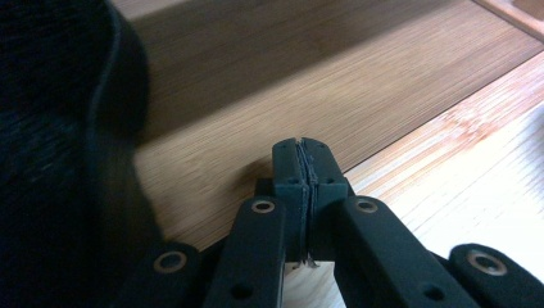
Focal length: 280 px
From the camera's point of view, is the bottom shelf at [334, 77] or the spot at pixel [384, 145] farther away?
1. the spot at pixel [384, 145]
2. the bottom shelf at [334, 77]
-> 2
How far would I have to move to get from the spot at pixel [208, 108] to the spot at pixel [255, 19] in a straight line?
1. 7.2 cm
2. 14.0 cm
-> 1
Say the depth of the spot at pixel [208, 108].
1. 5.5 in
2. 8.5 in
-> 1
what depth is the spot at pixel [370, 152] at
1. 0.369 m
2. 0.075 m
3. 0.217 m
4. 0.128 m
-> 4
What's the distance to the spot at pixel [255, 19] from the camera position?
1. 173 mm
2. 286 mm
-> 1
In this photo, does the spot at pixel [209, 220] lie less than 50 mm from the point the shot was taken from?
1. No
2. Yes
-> 1
